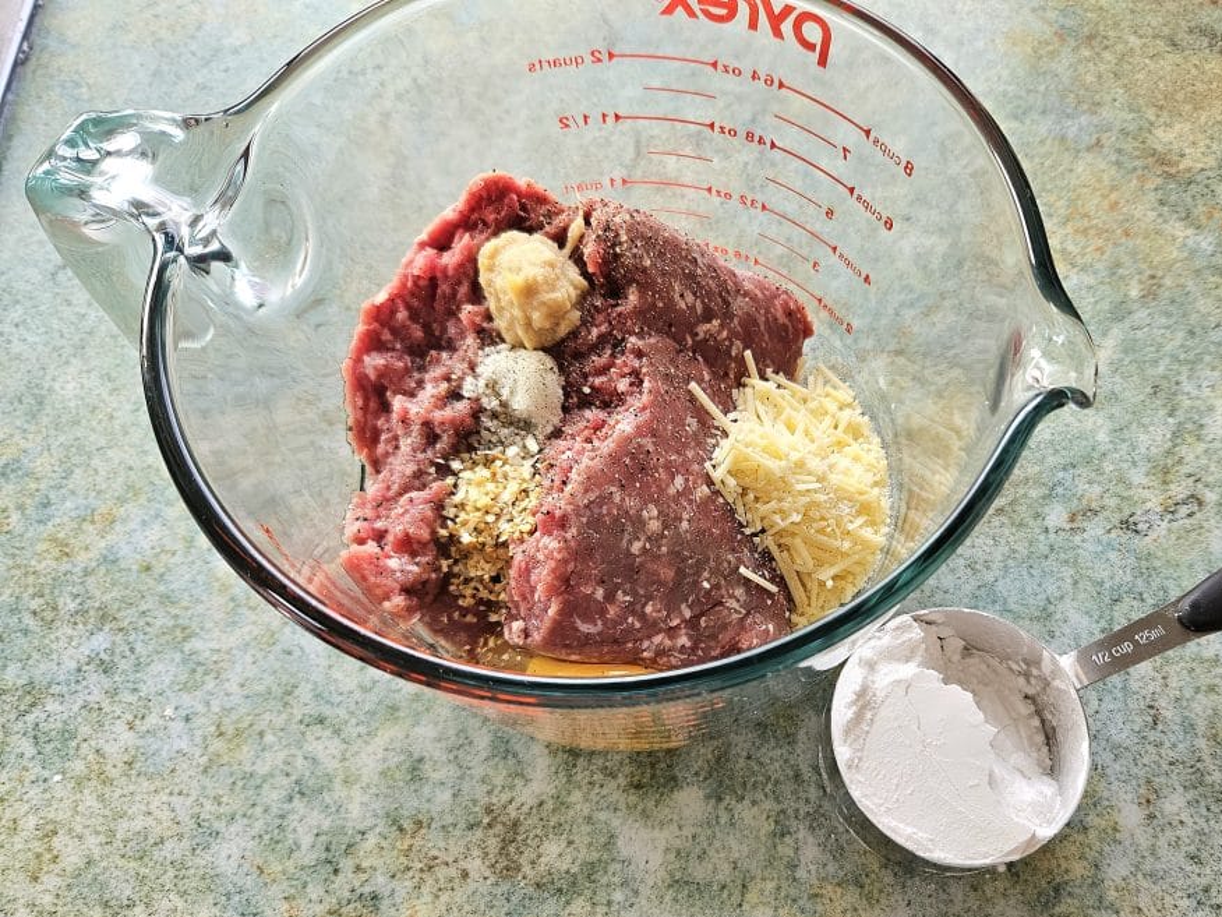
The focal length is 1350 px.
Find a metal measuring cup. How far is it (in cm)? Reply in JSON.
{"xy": [1065, 686], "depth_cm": 40.5}
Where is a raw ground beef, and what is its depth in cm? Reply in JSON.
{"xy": [604, 447], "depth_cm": 36.9}
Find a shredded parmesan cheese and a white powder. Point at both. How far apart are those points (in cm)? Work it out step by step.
Shredded parmesan cheese: at (805, 485), depth ~ 38.3 cm
White powder: at (943, 748), depth ~ 38.9 cm
Gap across the image ~ 8.5 cm
Depth gap = 38.9 - 38.3 = 0.6 cm
Straight-line distance = sqrt(gap across the image**2 + depth gap**2) = sqrt(8.5**2 + 0.6**2) = 8.5 cm
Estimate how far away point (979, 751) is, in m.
0.389
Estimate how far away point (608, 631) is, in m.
0.372
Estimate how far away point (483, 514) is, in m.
0.375
